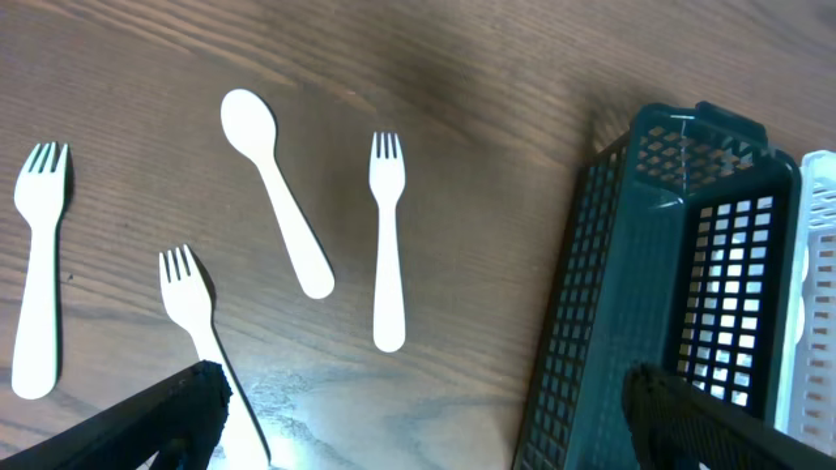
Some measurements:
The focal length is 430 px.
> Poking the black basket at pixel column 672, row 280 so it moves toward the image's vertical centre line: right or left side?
Right.
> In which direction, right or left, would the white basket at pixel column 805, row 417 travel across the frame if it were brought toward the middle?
Left.
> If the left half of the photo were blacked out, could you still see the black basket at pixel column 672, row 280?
Yes.
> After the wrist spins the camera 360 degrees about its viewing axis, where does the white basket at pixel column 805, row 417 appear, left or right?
Right.
